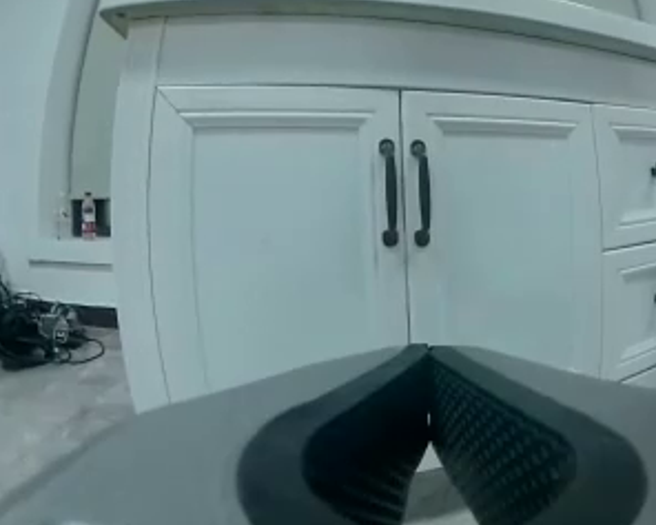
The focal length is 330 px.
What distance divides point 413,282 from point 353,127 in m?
0.190

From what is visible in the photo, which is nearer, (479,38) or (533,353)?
(479,38)

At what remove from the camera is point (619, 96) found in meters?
0.333

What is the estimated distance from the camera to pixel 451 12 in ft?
0.991

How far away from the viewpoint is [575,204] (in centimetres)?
36.2

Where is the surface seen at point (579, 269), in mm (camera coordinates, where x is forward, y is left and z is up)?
(375, -334, -24)

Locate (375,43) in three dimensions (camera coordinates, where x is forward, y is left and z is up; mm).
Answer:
(334, -45, 254)

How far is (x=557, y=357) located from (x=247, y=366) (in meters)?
0.395

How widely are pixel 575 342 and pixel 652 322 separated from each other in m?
0.171

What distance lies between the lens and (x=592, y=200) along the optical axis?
36.0 centimetres

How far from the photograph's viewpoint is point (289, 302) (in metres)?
0.383

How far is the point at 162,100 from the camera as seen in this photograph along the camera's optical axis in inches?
13.62

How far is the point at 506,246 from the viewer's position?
37.2cm

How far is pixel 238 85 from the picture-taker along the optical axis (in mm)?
345

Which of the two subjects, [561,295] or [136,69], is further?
[561,295]

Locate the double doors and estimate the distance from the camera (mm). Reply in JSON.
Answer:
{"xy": [287, 258], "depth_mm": 376}

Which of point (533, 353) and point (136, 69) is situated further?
point (533, 353)

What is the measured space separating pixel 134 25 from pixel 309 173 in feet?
0.938
